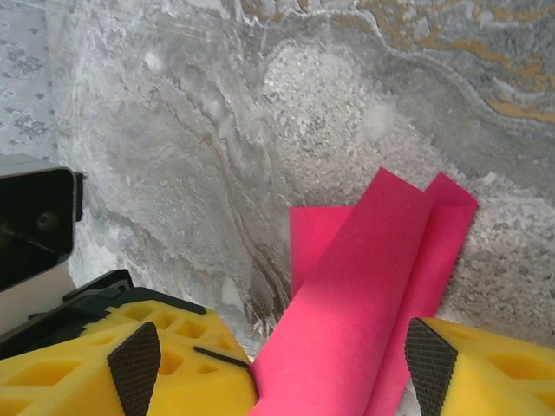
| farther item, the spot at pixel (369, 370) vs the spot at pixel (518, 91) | The spot at pixel (369, 370) |
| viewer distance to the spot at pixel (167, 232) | 25.4 cm |
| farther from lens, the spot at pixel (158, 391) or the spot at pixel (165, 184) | The spot at pixel (165, 184) |
